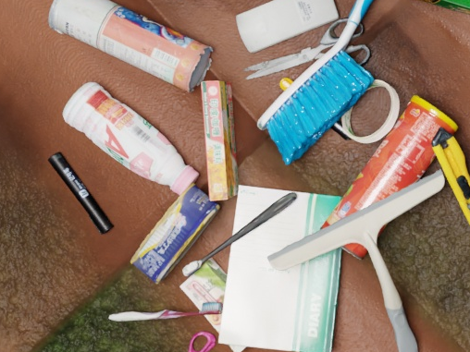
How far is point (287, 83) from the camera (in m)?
1.138
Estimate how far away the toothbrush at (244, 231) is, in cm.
111.9
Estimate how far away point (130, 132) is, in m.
1.120
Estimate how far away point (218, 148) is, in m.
1.117
